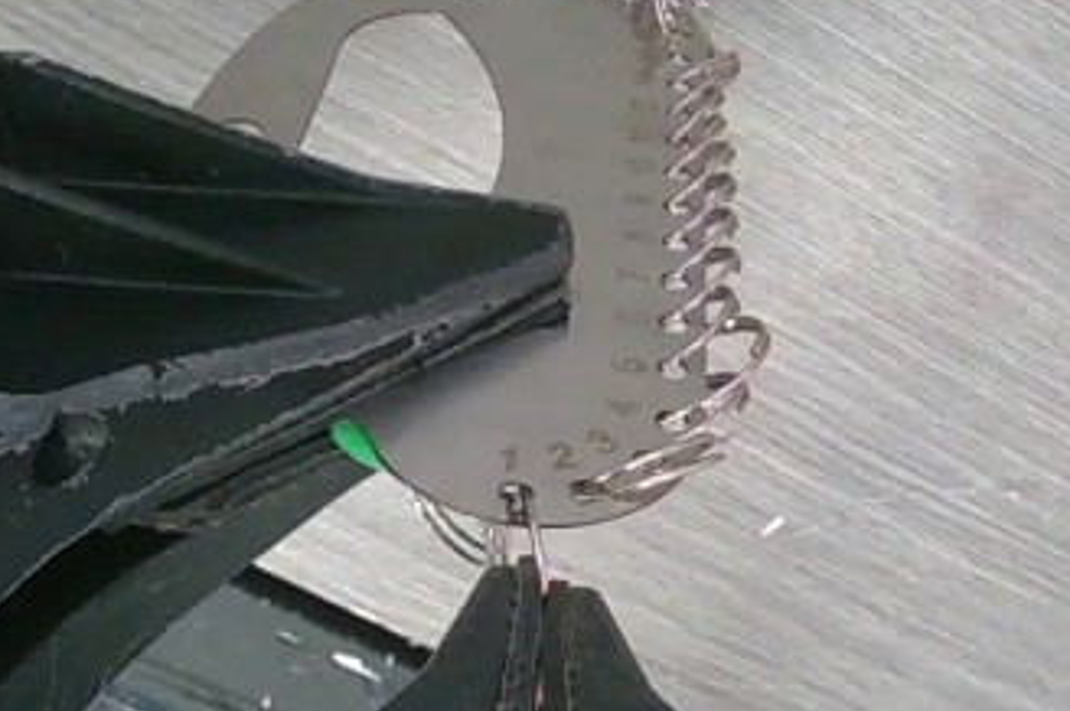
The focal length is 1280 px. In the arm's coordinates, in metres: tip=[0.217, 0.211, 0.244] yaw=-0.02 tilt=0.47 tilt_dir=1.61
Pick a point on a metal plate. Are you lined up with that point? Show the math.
Metal plate: pixel (546, 409)
Where the gripper would land: (578, 191)
Error right in the image: about 0.000 m
Error up in the image: about 0.014 m (measured in the arm's xy plane; from this camera angle, the point appears below the landing spot)
Image right, in the arm's axes = (cos(yaw), sin(yaw)) = (cos(-0.02), sin(-0.02)) = (1.000, -0.020)
Image up, in the arm's axes = (-sin(yaw), cos(yaw)) = (0.020, 1.000)
Move = error right * image right + error up * image up = 0.000 * (1.000, -0.020) + 0.014 * (0.020, 1.000) = (0.000, 0.014) m
Target = tip + move = (0.217, 0.211) + (0.000, 0.014) = (0.217, 0.225) m
Length of the move = sqrt(0.000^2 + 0.014^2) = 0.014 m
Lined up (within 0.02 m)? 0.014 < 0.02, so yes
